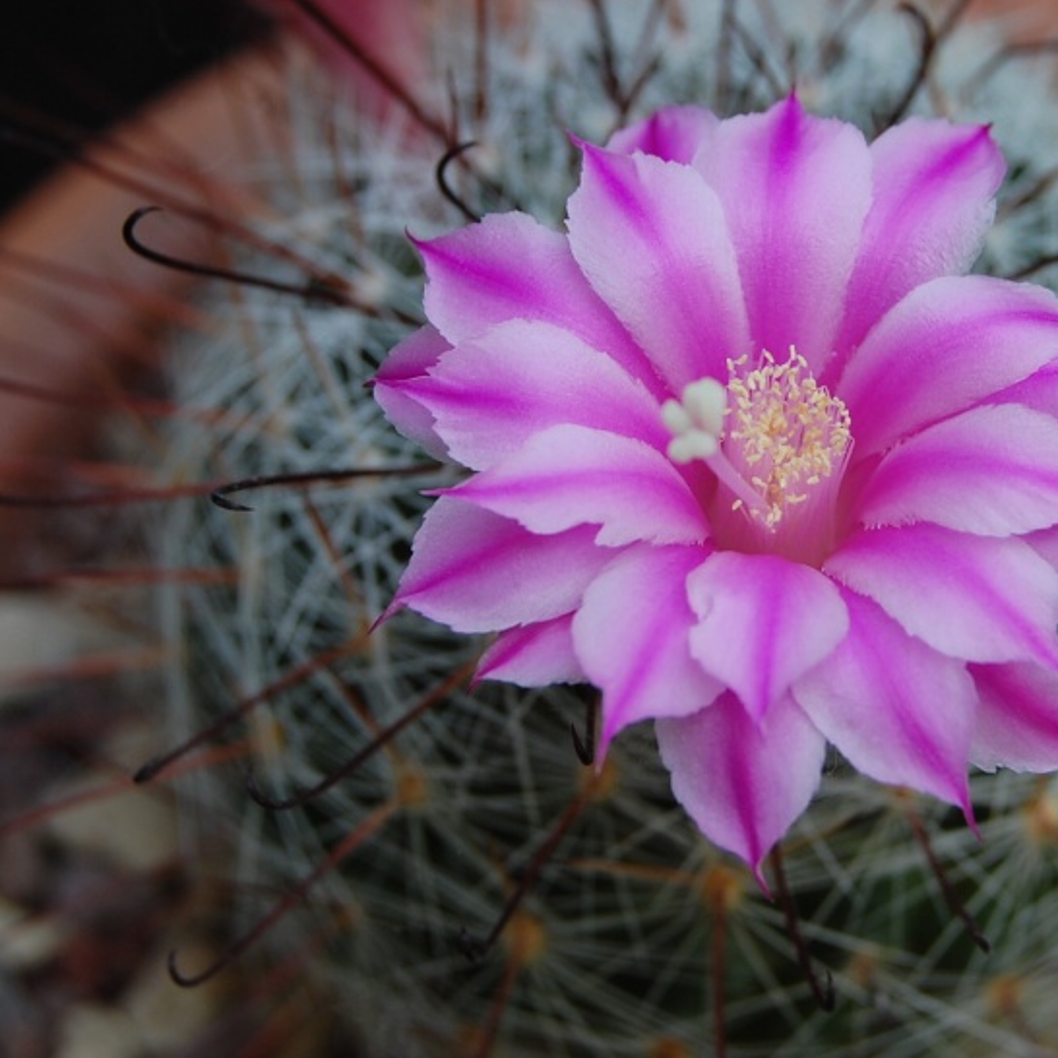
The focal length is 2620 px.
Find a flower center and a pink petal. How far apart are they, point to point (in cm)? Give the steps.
Flower center: pixel (766, 452), depth ~ 14.7 cm
Pink petal: pixel (791, 219), depth ~ 14.8 cm
Difference across the image ~ 1.3 cm
Depth difference = 14.8 - 14.7 = 0.1 cm
Total distance = sqrt(difference across the image**2 + depth difference**2) = sqrt(1.3**2 + 0.1**2) = 1.3 cm
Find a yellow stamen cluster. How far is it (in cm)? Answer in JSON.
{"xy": [783, 431], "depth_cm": 14.8}
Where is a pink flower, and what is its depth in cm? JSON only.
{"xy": [777, 462], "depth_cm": 14.8}
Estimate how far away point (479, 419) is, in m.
0.139
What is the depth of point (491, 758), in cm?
16.5
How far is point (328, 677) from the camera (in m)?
0.170
